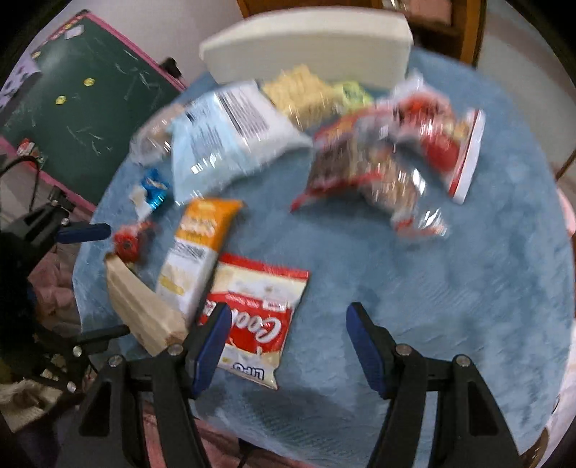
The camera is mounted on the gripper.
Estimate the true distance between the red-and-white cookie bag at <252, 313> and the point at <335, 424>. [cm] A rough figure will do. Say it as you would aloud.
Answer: Nine centimetres
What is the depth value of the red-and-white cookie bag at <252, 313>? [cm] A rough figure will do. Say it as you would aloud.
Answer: Thirteen centimetres
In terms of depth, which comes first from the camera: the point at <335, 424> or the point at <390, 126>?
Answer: The point at <335, 424>
